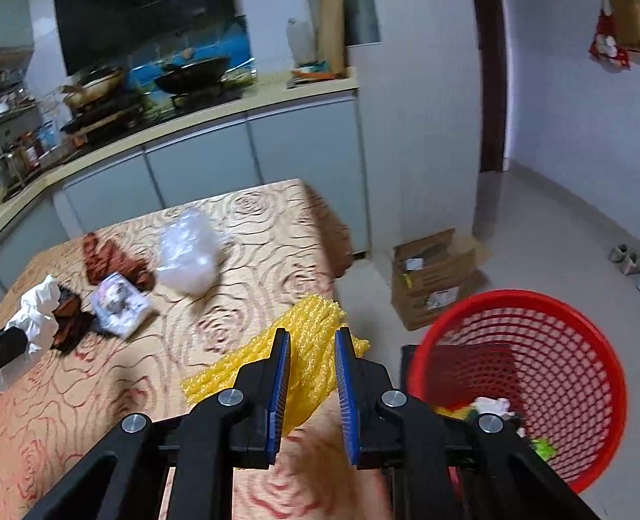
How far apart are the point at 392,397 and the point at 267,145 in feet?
3.401

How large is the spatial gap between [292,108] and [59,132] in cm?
115.8

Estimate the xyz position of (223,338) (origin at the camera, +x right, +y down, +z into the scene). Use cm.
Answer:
(-8.8, 7.2, 27.3)

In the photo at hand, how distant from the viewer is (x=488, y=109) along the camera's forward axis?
1746mm

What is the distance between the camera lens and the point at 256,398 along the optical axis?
78 millimetres

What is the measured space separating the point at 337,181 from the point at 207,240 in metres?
0.886

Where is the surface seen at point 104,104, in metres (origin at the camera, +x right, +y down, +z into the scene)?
(-0.806, -0.589, 0.873)

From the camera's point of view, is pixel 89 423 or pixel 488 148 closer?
pixel 89 423

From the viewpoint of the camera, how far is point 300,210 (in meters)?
0.443

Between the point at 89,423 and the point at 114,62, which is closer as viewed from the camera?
the point at 89,423

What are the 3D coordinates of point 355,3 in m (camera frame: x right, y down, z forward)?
(0.118, -0.800, 0.741)

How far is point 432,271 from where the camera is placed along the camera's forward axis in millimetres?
949

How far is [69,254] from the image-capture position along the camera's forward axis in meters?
0.471

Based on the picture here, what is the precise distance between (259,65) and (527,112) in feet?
5.710

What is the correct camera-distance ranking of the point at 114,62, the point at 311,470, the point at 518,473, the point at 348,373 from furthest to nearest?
the point at 114,62 → the point at 311,470 → the point at 348,373 → the point at 518,473

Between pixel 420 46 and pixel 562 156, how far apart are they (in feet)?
4.981

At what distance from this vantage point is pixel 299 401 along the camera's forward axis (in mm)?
115

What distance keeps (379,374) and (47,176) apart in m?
1.265

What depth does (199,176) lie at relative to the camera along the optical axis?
0.995m

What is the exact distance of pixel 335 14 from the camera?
32.10 inches

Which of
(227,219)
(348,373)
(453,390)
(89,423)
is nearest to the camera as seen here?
(348,373)

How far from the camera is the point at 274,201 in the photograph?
1.575 feet

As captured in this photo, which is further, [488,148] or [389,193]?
[488,148]
